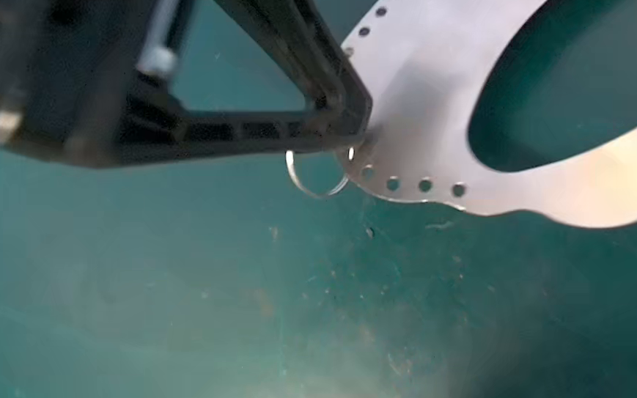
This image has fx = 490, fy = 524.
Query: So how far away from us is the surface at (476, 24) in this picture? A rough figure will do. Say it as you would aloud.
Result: one hundred seventy-one millimetres
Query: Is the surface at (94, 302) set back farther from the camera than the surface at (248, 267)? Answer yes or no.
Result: yes
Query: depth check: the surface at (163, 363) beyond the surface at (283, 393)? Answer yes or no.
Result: yes
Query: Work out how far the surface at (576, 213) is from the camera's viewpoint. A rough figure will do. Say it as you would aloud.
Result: one hundred thirty-nine millimetres
